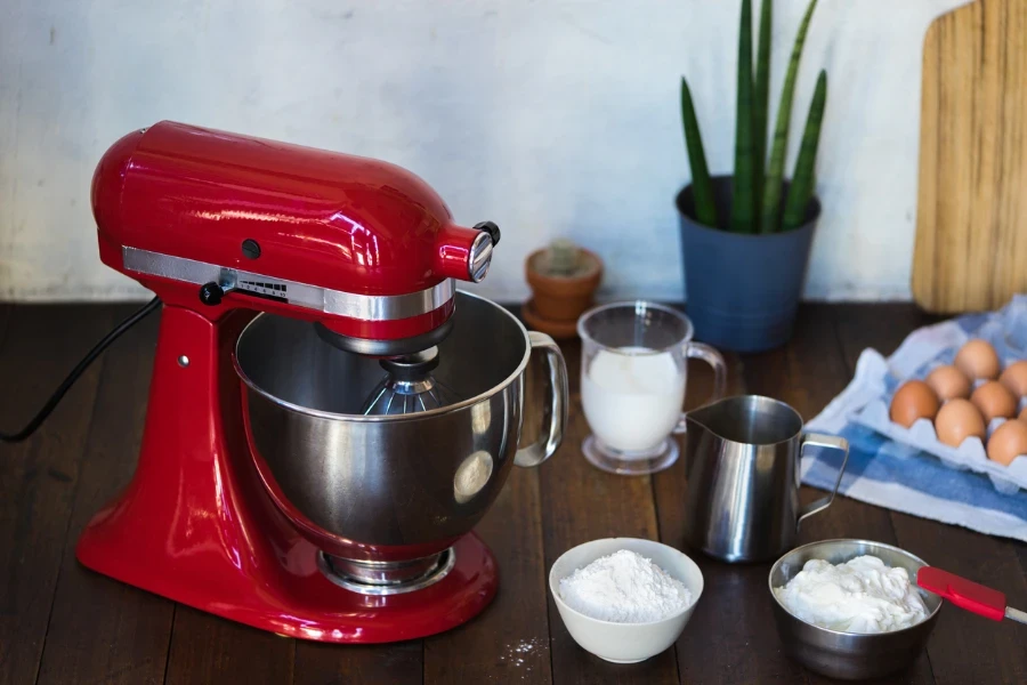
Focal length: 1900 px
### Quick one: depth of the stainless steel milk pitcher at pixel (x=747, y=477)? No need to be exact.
5 feet

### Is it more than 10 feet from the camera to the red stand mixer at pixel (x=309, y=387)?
no

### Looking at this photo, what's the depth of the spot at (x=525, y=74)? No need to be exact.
6 feet

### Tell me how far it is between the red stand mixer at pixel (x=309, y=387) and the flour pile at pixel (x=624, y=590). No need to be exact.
1 foot

